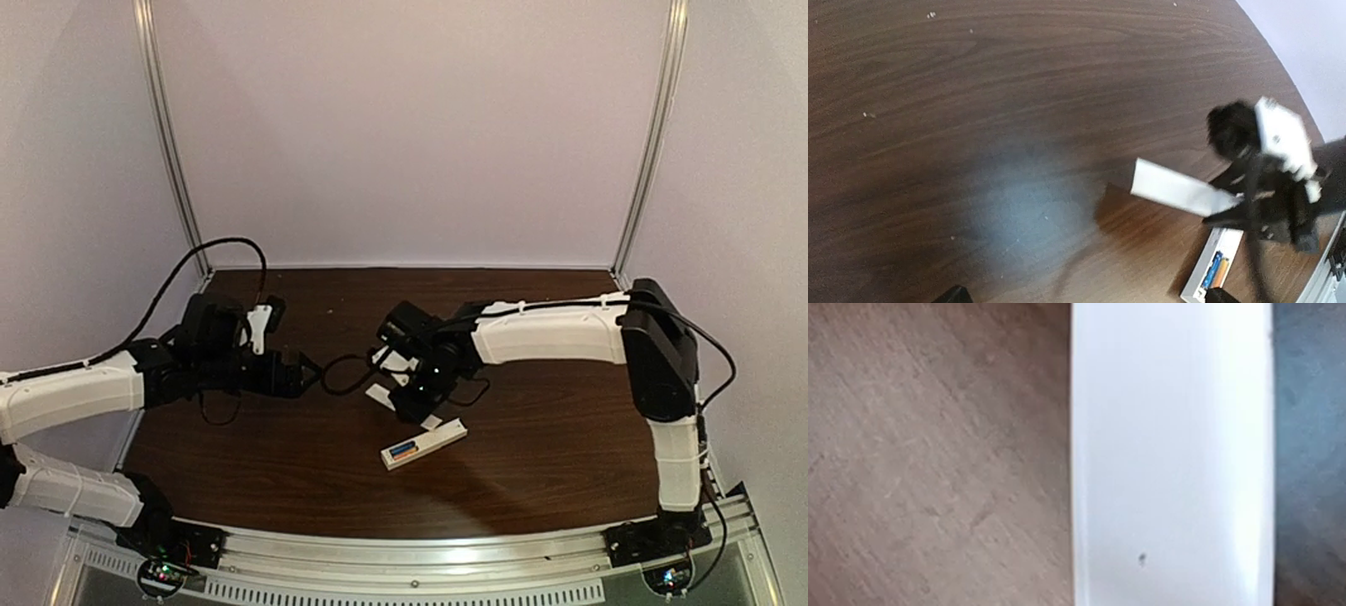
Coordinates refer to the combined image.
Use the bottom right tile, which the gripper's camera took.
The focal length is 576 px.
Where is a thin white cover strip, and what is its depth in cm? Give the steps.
Position in the image: (1170, 479)
Opposite edges: (1072, 505), (1274, 505)
Apparent size = 1274 - 1072 = 202 px
True size ≈ 2.8 cm
Depth = focal length * true size / apparent size = 576 * 2.8 / 202 = 8.0 cm
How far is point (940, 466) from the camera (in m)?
0.125
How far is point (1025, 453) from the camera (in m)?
0.124
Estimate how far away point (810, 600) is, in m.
0.130
